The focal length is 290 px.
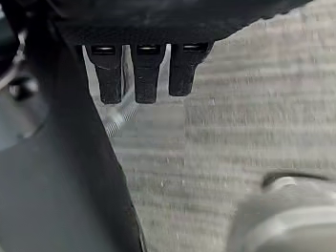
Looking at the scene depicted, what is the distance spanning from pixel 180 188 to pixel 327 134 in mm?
307

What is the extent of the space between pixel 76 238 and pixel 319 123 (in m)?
0.615

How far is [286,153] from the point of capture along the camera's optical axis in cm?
60.6

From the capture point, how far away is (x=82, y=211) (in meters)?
0.061

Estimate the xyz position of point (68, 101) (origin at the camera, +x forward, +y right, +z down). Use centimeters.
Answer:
(5.7, -2.1, -0.5)

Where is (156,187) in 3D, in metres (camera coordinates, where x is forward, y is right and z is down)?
(0.692, -0.031, 0.148)

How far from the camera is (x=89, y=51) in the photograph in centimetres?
10.4

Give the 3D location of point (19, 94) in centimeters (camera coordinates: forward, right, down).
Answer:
(4.6, -2.6, -0.5)

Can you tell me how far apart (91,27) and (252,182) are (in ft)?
1.953

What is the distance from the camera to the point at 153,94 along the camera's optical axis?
171 millimetres

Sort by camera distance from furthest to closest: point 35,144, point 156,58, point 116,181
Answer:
point 156,58, point 116,181, point 35,144

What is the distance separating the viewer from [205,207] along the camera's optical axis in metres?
0.647

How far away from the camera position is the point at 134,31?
3.20 inches

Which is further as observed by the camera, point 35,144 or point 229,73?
point 229,73

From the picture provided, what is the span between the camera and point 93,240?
0.215 feet

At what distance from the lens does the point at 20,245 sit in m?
0.059

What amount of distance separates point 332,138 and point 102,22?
0.608 metres

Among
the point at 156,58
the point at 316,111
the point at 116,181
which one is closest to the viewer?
the point at 116,181

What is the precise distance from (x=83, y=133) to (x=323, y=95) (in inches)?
24.66

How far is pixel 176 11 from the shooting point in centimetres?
6.1

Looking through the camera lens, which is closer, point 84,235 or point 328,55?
point 84,235

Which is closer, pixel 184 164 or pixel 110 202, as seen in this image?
pixel 110 202

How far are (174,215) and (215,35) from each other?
622 millimetres
